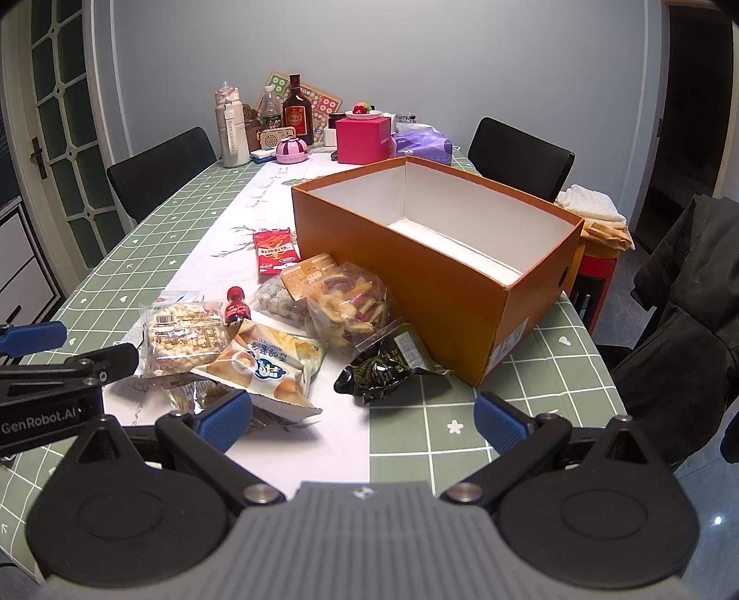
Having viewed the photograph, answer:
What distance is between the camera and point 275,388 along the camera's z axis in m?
0.26

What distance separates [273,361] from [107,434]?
0.21 metres

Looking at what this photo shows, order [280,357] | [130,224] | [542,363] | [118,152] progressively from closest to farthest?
[280,357] < [542,363] < [118,152] < [130,224]

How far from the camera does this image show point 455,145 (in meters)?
1.07

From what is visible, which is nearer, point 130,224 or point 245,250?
point 245,250

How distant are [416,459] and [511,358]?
151 mm

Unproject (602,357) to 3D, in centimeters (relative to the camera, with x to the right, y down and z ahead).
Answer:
(60.2, 11.7, 72.1)

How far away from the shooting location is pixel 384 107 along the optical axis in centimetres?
100.4

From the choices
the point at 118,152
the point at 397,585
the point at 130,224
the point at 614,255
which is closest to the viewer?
the point at 397,585

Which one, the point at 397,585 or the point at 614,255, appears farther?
the point at 614,255

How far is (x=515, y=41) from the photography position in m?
0.81

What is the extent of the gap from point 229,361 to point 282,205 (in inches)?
18.26

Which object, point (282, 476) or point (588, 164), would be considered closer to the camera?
point (282, 476)

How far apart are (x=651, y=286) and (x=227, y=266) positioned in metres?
0.94

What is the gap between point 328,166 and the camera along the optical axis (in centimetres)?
83.7

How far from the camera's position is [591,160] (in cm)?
105.1

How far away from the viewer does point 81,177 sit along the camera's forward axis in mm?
1195

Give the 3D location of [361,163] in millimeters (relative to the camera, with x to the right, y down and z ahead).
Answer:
(-9, -381, 838)

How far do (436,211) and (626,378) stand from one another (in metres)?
0.49

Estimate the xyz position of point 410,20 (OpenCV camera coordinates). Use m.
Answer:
(0.144, -0.915, 0.797)

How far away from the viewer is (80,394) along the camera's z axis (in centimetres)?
9.6

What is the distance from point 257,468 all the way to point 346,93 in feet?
3.64

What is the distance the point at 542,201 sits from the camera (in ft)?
1.22
